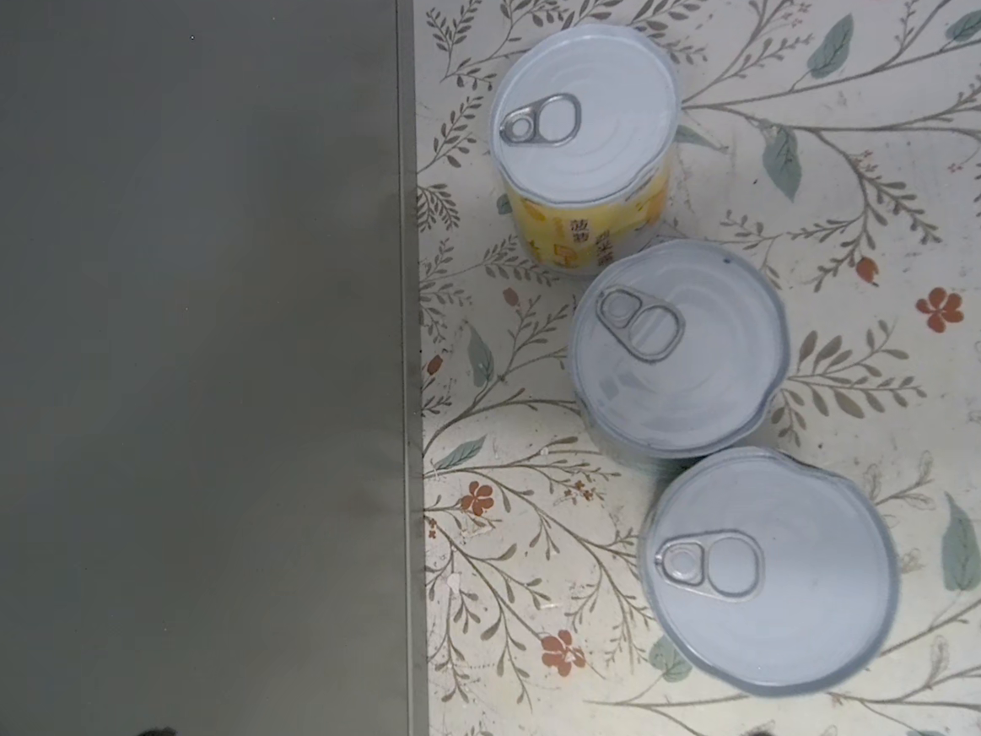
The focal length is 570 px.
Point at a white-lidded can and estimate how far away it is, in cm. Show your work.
Position in the image: (590, 97)
Edges: (489, 133), (669, 161)
Span in the image = √((669 - 489)² + (161 - 133)²) = 182 px
Actual span ≈ 7.4 cm
Depth = focal length × actual span / span in the image = 570 × 7.4 / 182 = 23.2 cm
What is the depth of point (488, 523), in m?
0.273
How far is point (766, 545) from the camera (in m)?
0.187
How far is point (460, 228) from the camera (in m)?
0.301
